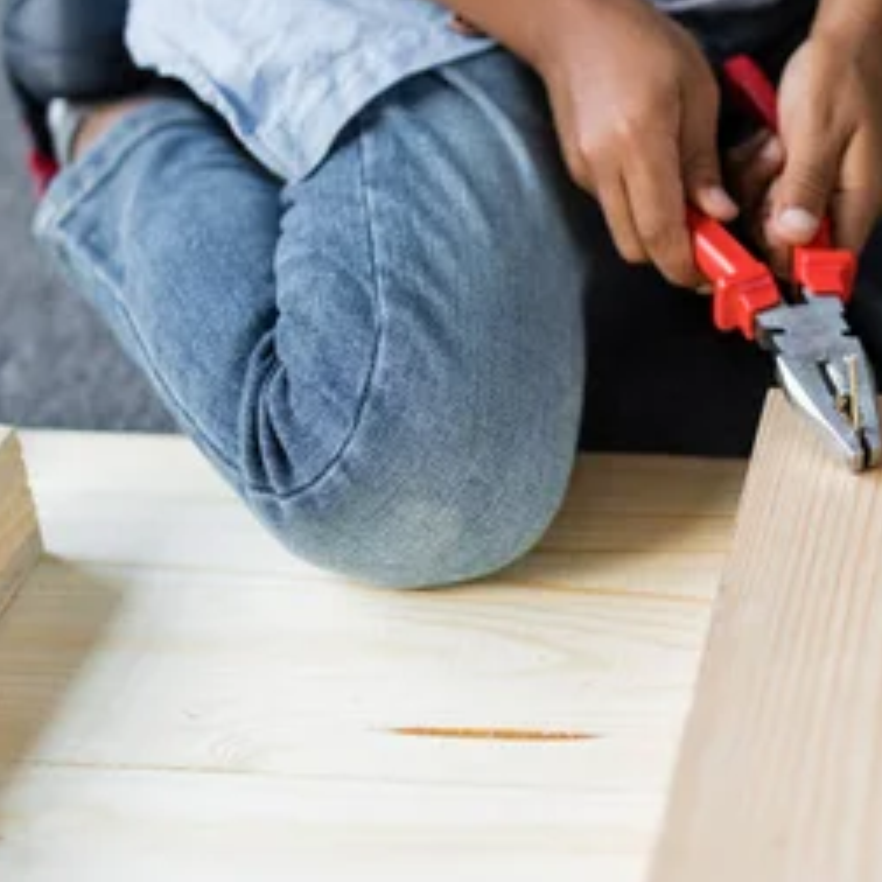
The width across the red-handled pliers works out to 2.0 inches.
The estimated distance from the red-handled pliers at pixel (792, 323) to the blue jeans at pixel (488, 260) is 5.4 inches.
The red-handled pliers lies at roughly 43.7 inches from the camera.
